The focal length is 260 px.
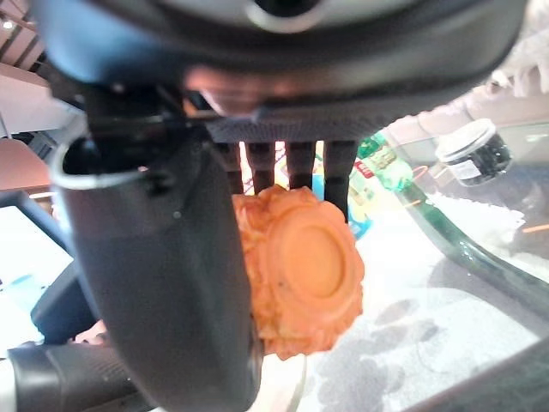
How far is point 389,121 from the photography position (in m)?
0.068

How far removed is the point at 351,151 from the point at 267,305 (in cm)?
7.0

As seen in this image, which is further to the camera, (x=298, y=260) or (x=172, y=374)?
(x=298, y=260)

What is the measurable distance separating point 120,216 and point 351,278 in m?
0.086

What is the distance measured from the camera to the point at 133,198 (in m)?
0.046

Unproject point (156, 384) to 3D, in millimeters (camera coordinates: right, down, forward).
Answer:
(-29, 42, 63)

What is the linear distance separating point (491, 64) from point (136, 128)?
0.072 m

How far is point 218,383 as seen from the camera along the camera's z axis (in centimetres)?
6.7

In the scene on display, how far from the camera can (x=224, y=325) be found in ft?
0.214

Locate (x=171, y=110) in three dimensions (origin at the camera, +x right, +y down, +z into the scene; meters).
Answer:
(-0.020, -0.020, 0.050)

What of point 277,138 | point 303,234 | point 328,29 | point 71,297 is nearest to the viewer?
point 328,29

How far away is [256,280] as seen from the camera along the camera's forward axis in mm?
92

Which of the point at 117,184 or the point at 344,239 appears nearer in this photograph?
the point at 117,184

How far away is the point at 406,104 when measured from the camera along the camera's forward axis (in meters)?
0.057

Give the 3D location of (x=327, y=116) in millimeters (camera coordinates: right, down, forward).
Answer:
(13, -23, 62)

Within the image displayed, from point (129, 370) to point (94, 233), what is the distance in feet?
0.118

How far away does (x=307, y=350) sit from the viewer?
9.4cm

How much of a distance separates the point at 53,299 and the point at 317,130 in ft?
0.680

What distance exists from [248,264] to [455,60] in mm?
78

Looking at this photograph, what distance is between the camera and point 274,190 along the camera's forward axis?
0.360ft

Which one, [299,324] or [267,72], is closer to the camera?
[267,72]

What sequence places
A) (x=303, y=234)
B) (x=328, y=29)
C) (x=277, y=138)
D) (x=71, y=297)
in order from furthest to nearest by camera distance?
(x=71, y=297) > (x=303, y=234) > (x=277, y=138) > (x=328, y=29)

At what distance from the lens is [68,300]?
0.175m
